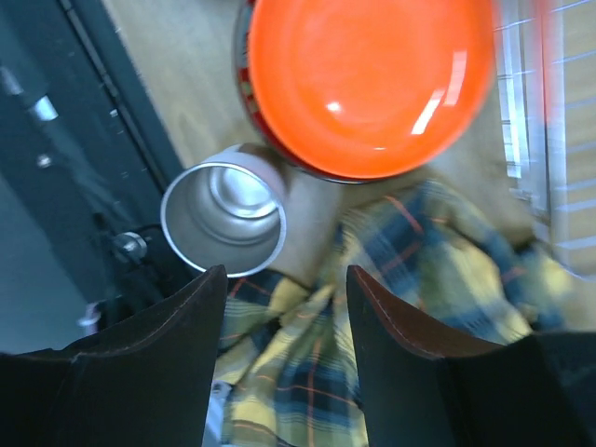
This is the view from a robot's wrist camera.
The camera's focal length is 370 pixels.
**Which is closer to the robot gripper's fingertips: the cloth at column 426, row 244, or the cup?**
The cloth.

**As pictured, are the gripper fingers to the right or the left of the orange-red dish at column 367, row 86?**
Left.

**Which is it in the photo: is the orange-red dish at column 367, row 86 up or down from the cup?**
Up.

**Looking at this image, if the gripper moves 0.1 meters forward, will the fingertips travel beyond the orange-red dish at column 367, row 86? Write 1 for yes and 0 for no.**
0

